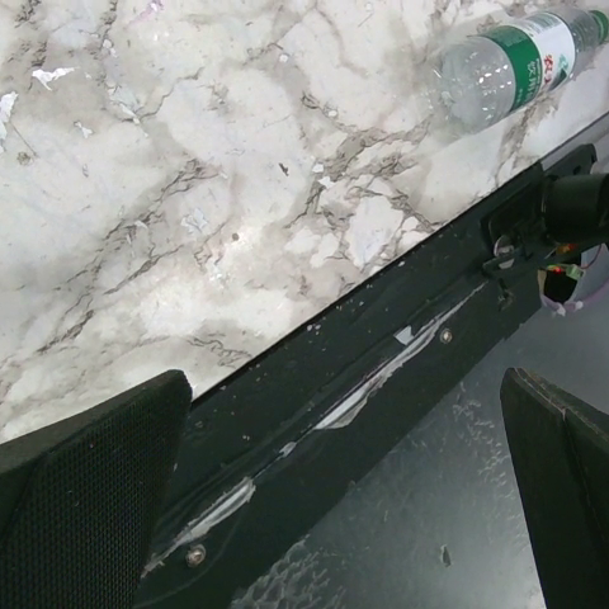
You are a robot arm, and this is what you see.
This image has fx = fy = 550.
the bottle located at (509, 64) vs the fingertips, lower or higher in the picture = higher
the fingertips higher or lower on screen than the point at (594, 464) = higher
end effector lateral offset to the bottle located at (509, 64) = right 10.5 cm
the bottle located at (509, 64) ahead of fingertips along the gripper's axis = 28.9 cm
